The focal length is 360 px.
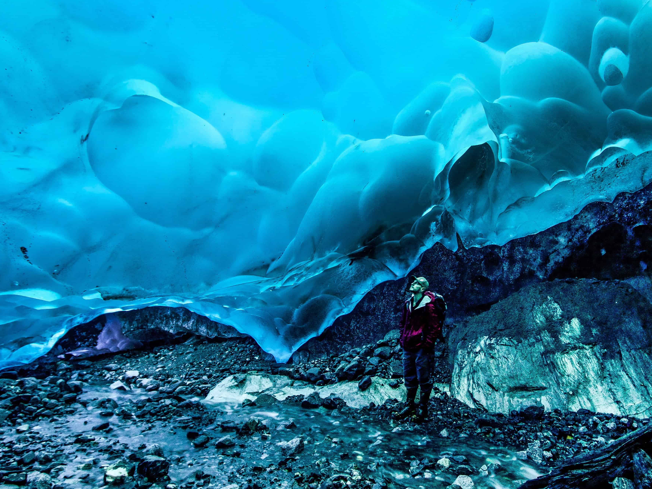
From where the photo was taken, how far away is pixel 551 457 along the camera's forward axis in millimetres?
2469

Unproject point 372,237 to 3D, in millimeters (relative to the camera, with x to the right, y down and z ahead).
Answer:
(652, -77, 4545)

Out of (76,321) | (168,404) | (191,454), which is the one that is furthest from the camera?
(76,321)

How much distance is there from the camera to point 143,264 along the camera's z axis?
15.5 feet

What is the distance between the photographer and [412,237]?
453 centimetres

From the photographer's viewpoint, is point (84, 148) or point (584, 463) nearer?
point (584, 463)

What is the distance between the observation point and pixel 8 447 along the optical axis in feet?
11.7

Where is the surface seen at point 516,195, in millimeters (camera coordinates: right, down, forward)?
(2151, -536, 3696)

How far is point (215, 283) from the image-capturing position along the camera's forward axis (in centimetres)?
481

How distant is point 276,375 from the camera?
16.9ft

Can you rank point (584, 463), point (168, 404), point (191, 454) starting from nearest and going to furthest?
point (584, 463) < point (191, 454) < point (168, 404)

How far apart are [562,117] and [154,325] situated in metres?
7.46

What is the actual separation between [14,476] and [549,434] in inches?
163

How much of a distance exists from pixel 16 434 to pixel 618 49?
664cm

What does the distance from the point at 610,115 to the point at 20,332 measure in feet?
26.8

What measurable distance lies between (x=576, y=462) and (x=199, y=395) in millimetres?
4641

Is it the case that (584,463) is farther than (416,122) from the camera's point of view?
No

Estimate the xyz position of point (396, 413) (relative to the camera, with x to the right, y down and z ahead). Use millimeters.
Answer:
(797, 1825, 3668)

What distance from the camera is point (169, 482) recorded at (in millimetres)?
2603

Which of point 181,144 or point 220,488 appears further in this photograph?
point 181,144

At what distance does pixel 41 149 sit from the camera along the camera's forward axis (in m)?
4.18

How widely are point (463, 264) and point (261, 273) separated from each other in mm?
2625

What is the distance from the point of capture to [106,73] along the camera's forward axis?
12.8 ft
